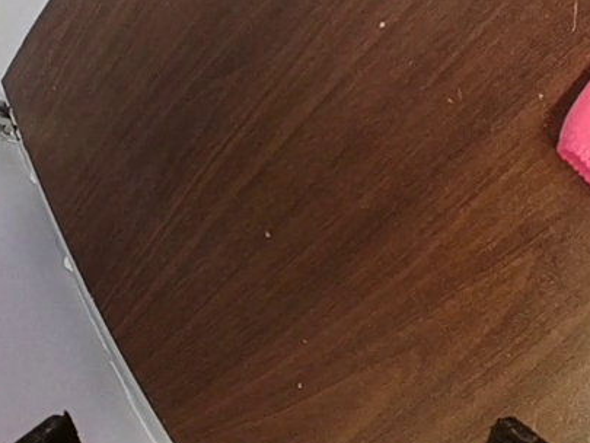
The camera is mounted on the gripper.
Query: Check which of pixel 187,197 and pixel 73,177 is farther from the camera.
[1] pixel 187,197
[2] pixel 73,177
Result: [2] pixel 73,177
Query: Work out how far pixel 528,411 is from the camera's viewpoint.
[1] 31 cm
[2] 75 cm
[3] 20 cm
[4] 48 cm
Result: [3] 20 cm
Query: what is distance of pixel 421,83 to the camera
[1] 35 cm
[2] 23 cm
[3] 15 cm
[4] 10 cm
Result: [2] 23 cm
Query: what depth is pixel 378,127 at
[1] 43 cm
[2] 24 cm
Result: [2] 24 cm
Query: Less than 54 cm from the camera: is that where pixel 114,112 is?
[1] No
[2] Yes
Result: [2] Yes
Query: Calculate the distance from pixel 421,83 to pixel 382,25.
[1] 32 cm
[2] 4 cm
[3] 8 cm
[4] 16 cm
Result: [2] 4 cm
